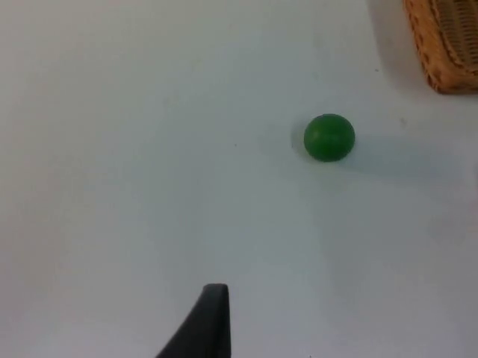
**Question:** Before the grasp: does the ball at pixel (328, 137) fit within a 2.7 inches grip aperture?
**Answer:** yep

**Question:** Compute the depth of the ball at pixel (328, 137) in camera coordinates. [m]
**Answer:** approximately 0.392 meters

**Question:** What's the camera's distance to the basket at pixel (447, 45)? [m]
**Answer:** approximately 0.422 meters

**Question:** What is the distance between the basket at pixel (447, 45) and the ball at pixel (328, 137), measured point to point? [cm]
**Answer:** approximately 14.6 centimeters

